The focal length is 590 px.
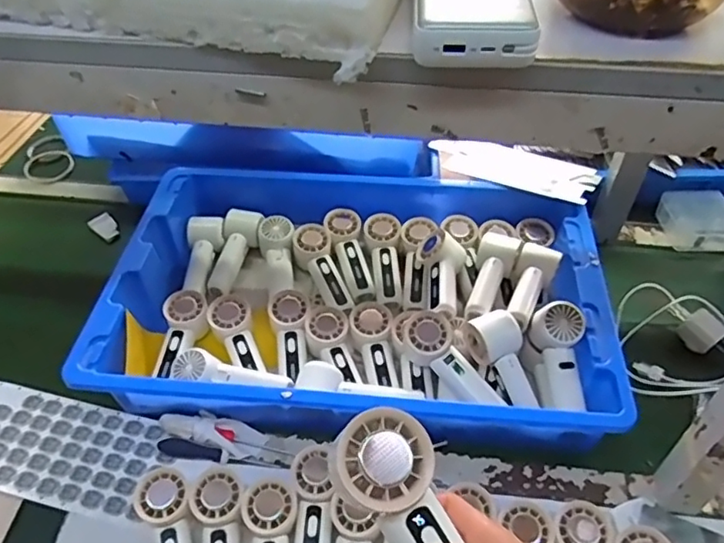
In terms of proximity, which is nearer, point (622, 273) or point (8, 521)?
point (8, 521)

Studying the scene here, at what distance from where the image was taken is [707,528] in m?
0.66

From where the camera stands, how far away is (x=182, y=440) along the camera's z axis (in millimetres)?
716

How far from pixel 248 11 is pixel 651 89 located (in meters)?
0.25

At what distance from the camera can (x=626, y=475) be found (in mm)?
701

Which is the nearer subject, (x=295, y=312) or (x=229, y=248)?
(x=295, y=312)

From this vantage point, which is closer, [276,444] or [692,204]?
[276,444]

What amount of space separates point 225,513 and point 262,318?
0.31m

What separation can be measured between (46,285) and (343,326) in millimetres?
511

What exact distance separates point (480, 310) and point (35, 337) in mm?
656

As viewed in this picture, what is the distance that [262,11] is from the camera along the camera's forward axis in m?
0.35

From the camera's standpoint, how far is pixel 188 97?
414mm

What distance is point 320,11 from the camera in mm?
339

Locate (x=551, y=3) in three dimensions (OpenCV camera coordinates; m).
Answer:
(0.130, -0.183, 0.404)

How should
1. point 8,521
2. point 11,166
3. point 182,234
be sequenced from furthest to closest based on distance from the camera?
point 11,166 > point 182,234 > point 8,521

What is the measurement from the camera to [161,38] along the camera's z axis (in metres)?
0.39

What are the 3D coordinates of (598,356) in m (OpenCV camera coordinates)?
(0.279, 0.100, 0.698)

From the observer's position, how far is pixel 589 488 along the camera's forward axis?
2.273ft

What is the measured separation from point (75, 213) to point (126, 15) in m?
0.79

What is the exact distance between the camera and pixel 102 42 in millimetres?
399

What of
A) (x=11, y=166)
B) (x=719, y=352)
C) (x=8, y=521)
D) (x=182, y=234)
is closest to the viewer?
(x=8, y=521)

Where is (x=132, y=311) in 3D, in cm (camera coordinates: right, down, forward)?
(-31.5, 5.4, 81.3)

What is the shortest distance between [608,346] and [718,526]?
0.23 meters
